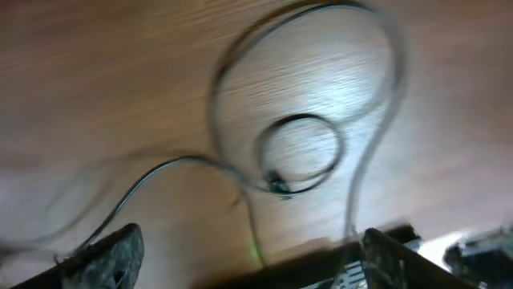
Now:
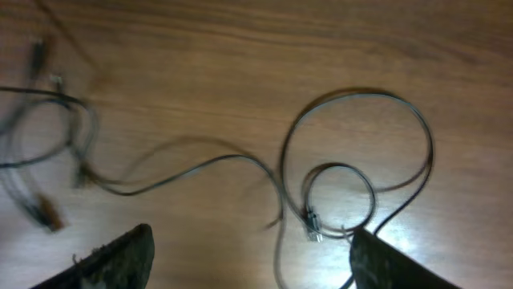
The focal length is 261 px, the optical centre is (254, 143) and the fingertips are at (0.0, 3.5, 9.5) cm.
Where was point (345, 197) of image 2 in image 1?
[307, 147]
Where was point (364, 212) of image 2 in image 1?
[332, 151]
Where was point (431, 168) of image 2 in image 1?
[404, 79]
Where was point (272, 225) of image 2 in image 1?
[238, 201]
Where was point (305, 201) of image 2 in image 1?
[263, 168]
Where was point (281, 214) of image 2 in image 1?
[242, 191]
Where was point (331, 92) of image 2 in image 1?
[247, 30]
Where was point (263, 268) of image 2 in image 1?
[243, 237]
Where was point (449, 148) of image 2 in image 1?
[424, 43]
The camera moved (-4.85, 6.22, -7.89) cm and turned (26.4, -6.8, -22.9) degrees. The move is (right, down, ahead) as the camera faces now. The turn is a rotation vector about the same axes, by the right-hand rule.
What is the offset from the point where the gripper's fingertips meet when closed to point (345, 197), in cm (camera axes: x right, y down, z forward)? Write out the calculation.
Match in image 1: (307, 147)
Lens distortion: small
Without the rotation = (307, 147) rotated by (-26.4, 6.8, 22.9) degrees = (316, 309)
Parallax in y = 309 - 197 = 112 px
Pixels from centre = 309 - 143 = 166 px
Depth = (focal length · move down - pixels from centre · move ahead) / parallax = (261 · 6.22 - 166 · (-7.89)) / 112 = (1623.42 - (-1309.74)) / 112 = 2933.16 / 112 = 26.2 cm
Right of the camera ≈ 9.3 cm
Down from the camera ≈ 5.5 cm
From the fingertips = (right, down, depth) - fingertips = (9.3, 5.5, 26.2) - (0.0, 3.5, 9.5) = (9.3, 2.0, 16.7) cm
Would the fingertips close on that exact spot? no
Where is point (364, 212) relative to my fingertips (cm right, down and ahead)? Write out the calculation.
Match in image 1: (332, 151)
Lens distortion: small
Without the rotation = (332, 151) rotated by (-26.4, 6.8, 22.9) degrees = (344, 329)
Parallax in y = 329 - 212 = 117 px
Pixels from centre = 329 - 143 = 186 px
Depth = (focal length · move down - pixels from centre · move ahead) / parallax = (261 · 6.22 - 186 · (-7.89)) / 117 = (1623.42 - (-1467.54)) / 117 = 3090.96 / 117 = 26.4 cm
Right of the camera = (x - centre x) · depth / focal length = (364 - 254) · 26.4 / 261 = 11.1 cm
Down from the camera = (y - centre y) · depth / focal length = (212 - 143) · 26.4 / 261 = 7.0 cm
From the fingertips = (right, down, depth) - fingertips = (11.1, 7.0, 26.4) - (0.0, 3.5, 9.5) = (11.1, 3.5, 16.9) cm
Would the fingertips close on that exact spot? no
